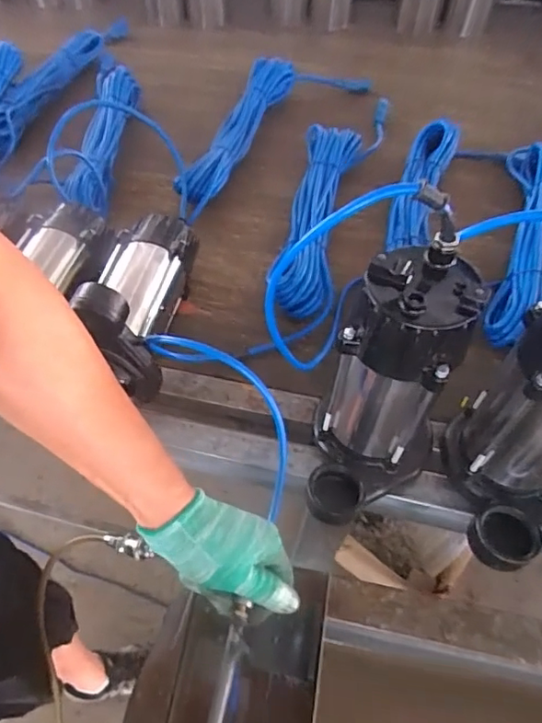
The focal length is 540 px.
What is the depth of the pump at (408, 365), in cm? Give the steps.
Edge pixels: (441, 241), (336, 525)
Real size ≈ 26.6 cm
Size in the image = sqrt((441 - 336)^2 + (525 - 241)^2) = 303 px
Distance from the camera = focal length * real size / size in the image = 540 * 26.6 / 303 = 47.4 cm
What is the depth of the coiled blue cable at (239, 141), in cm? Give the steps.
Edge pixels: (182, 217), (366, 80)
Real size ≈ 36.3 cm
Size in the image = sqrt((366 - 182)^2 + (217 - 80)^2) = 229 px
Distance from the camera = focal length * real size / size in the image = 540 * 36.3 / 229 = 85.6 cm
